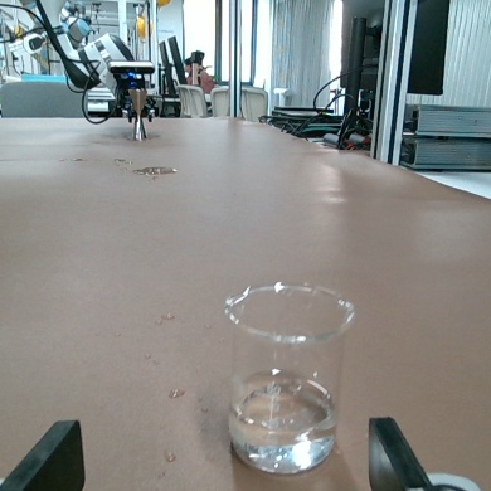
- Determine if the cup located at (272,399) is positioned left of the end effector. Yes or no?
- no
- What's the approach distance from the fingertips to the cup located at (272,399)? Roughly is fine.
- approx. 3 centimeters
